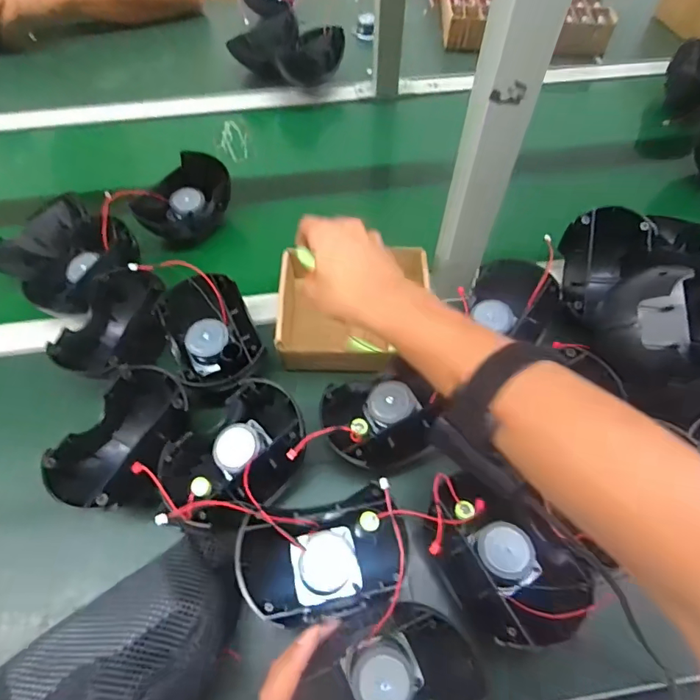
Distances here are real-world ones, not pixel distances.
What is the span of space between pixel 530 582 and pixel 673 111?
0.794m

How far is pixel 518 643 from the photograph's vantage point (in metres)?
0.318

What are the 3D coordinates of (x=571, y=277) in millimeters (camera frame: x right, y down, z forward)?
(264, -86, 545)

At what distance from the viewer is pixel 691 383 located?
388 millimetres

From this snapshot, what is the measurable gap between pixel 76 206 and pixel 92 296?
15.2 cm

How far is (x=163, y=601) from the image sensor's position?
346mm

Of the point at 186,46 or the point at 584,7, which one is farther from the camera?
the point at 186,46

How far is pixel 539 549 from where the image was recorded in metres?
0.390

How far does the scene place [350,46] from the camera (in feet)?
3.024

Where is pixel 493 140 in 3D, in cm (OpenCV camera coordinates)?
(12.1, -17.8, 38.9)

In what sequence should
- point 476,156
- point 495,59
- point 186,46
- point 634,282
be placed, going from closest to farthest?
point 495,59 → point 476,156 → point 634,282 → point 186,46

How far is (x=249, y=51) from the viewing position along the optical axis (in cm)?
80.8

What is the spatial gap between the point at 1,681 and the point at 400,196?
89.5 centimetres

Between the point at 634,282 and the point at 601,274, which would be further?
the point at 601,274

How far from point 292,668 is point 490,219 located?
1.367 ft

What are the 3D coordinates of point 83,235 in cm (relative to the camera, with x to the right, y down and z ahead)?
(-32.6, -14.0, 56.0)

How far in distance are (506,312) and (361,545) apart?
277mm

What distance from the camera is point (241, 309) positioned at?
1.681 ft

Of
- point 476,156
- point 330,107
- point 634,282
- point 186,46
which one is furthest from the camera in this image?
point 186,46

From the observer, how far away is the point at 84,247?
56.4 centimetres

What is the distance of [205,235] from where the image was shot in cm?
61.9

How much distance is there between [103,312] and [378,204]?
0.616 meters

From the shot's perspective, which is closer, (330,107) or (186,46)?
(330,107)
